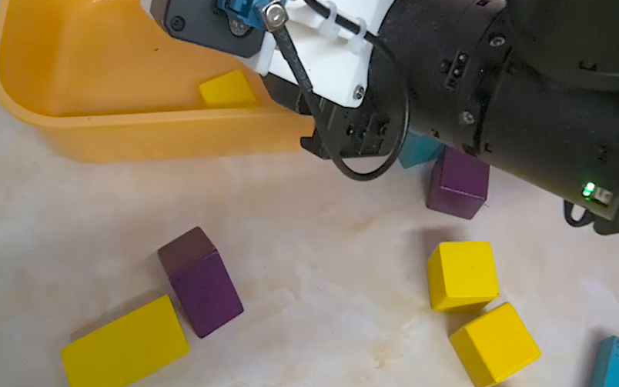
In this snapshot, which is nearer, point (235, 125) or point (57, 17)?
point (235, 125)

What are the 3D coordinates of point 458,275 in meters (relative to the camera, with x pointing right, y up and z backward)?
(0.082, -0.042, -0.289)

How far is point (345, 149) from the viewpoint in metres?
0.22

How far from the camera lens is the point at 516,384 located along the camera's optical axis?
11.71 inches

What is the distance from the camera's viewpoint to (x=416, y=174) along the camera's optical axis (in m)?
0.35

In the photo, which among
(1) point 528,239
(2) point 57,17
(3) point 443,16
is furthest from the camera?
(2) point 57,17

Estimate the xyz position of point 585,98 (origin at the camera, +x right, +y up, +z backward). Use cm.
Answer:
(8.7, 2.9, -16.4)

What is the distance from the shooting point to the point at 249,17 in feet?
0.49

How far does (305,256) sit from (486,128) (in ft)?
0.53

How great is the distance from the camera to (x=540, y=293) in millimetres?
320

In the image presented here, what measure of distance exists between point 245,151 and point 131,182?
77 mm

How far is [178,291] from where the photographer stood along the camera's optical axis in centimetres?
28.1

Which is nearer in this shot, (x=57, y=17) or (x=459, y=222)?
(x=459, y=222)

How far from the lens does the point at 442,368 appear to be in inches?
11.74

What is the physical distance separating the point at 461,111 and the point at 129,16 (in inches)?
11.37

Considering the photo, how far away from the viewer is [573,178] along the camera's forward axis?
0.17 m

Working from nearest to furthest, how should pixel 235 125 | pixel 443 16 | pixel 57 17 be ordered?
1. pixel 443 16
2. pixel 235 125
3. pixel 57 17

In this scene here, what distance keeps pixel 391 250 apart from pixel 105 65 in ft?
0.76

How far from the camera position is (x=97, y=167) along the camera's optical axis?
1.090ft

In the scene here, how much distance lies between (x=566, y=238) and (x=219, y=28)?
275mm

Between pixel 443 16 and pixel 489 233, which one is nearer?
pixel 443 16

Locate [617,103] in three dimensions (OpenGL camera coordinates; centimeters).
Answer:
(9.4, 2.6, -15.9)

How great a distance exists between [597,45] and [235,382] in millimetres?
232
